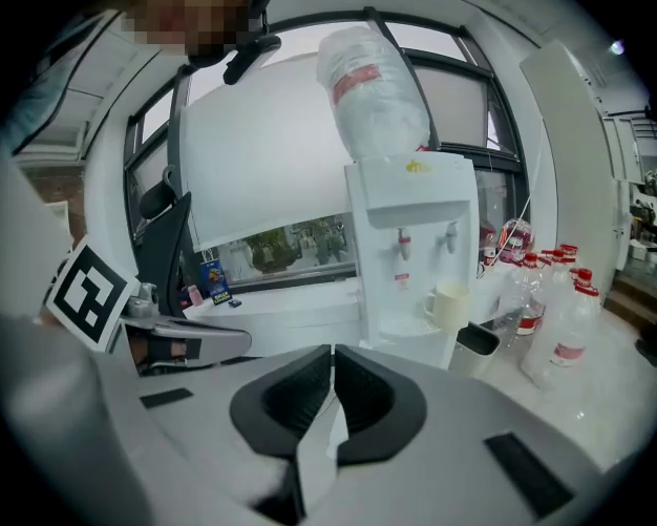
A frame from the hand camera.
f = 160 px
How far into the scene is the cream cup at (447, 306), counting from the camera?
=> 11.6 inches
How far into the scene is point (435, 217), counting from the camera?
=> 12.3 inches
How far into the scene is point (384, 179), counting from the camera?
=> 10.9 inches
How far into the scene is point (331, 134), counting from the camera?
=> 30.9 inches
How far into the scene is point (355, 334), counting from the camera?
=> 28.0 inches
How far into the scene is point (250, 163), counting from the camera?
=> 33.6 inches
